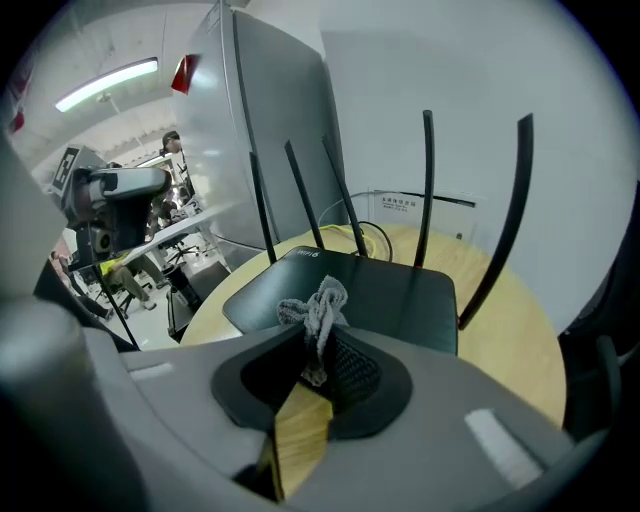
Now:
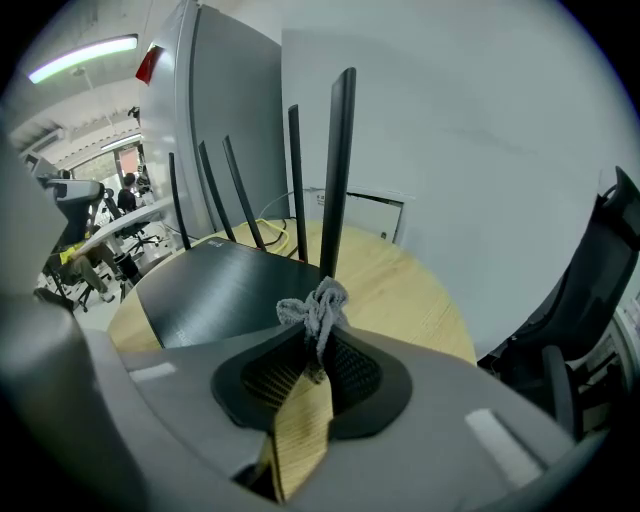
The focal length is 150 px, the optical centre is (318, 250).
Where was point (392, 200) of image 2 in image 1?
[462, 200]
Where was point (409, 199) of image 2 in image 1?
[479, 199]
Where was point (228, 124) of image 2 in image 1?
[283, 130]
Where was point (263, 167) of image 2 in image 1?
[316, 173]
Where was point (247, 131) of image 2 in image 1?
[300, 137]
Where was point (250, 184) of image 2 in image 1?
[306, 191]
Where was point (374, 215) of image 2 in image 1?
[447, 216]
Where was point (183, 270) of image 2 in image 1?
[287, 286]
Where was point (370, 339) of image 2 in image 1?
on the gripper
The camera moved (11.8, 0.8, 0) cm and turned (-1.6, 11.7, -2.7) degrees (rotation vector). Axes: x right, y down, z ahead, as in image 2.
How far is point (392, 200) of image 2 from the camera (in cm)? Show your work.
Match in image 1: (462, 200)
Lens distortion: too large to triangulate
Estimated depth ≈ 33.2 cm
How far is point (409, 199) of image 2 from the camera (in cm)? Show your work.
Match in image 1: (479, 199)
Lens distortion: too large to triangulate
Estimated depth ≈ 30.6 cm
